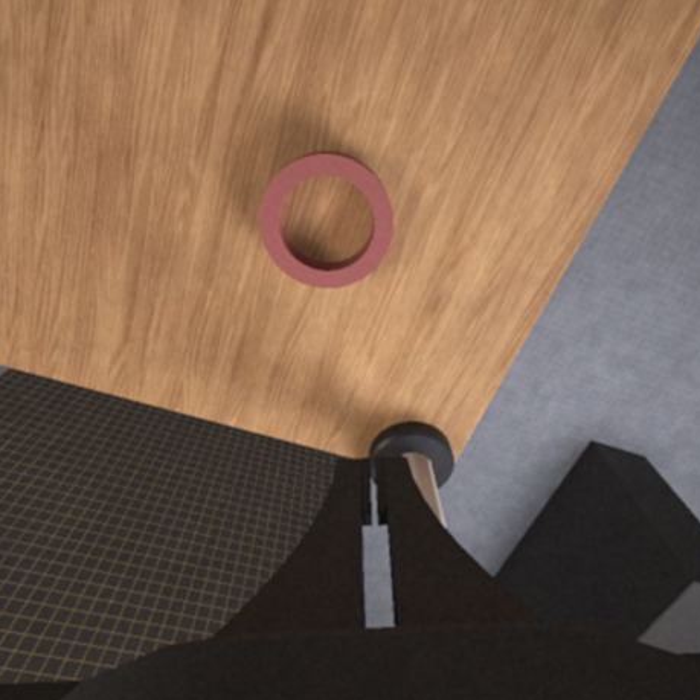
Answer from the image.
1. How far are point (x=493, y=165) and point (x=436, y=43) from each other?
[A] 19.1 cm [B] 71.4 cm [C] 36.9 cm [D] 9.9 cm
D
2. which one closer to camera, point (x=179, y=188) or point (x=644, y=179)?
[A] point (x=179, y=188) [B] point (x=644, y=179)
A
3. Depth to point (x=342, y=380), please.
[A] 46.4 cm [B] 16.8 cm [C] 77.0 cm [D] 27.9 cm
A
4. Tell me how far into the scene point (x=185, y=249) sits, measured from the camera.
[A] 40.0 cm [B] 66.0 cm [C] 108.7 cm
A
5. How far from the camera would you say point (x=508, y=16) is?
[A] 22.5 cm [B] 32.0 cm
B
6. Point (x=493, y=165) — depth?
[A] 70.5 cm [B] 258.1 cm [C] 36.8 cm [D] 134.9 cm
C
7. Estimate the distance between the camera and point (x=436, y=43).
[A] 17.6 cm [B] 32.8 cm [C] 61.3 cm [D] 9.4 cm
B
